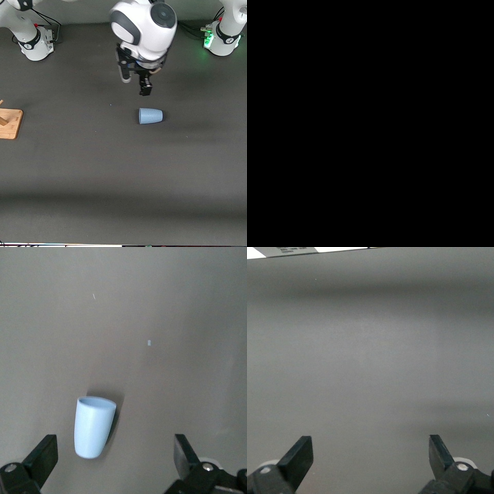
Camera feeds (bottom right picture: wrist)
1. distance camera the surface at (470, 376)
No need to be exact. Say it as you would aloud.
Five hundred twenty-six millimetres.
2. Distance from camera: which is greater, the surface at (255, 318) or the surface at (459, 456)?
The surface at (255, 318).
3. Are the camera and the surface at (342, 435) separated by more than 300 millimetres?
Yes.
